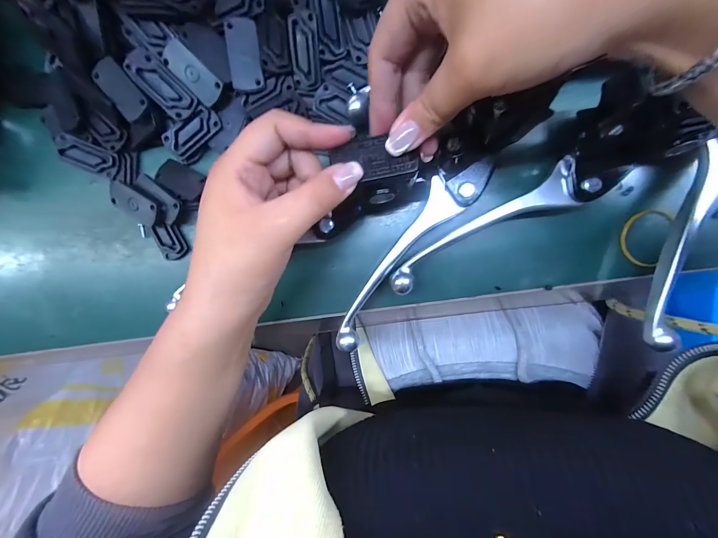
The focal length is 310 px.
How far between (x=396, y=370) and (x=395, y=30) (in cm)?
24.9

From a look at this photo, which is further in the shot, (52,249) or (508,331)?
(52,249)

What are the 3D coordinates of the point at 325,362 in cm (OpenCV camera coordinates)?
(-3.8, 10.6, 35.2)

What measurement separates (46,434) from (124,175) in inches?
16.56

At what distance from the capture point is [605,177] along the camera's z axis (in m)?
0.205

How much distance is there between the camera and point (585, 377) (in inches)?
10.26

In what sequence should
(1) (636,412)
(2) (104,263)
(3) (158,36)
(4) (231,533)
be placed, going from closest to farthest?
(4) (231,533) < (1) (636,412) < (3) (158,36) < (2) (104,263)

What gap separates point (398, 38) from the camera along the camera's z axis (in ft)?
0.510

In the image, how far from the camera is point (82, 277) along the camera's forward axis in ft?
0.947

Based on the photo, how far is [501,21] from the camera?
0.383 feet

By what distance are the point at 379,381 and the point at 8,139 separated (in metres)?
0.409

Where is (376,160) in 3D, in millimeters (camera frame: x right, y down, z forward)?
(10, -63, 184)

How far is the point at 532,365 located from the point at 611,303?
103 mm

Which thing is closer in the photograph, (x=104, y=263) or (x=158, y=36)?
(x=158, y=36)

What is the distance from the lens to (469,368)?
10.25 inches

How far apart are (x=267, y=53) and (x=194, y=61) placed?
0.056m

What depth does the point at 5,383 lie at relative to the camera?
1.674ft

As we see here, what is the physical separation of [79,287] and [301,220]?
0.869ft

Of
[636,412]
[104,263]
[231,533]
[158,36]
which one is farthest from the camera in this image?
[104,263]

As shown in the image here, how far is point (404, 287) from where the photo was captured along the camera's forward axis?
235 millimetres

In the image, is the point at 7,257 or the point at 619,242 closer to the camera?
the point at 619,242

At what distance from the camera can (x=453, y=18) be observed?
13.4 cm

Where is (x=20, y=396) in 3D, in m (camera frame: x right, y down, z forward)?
(-0.553, 0.209, 0.508)
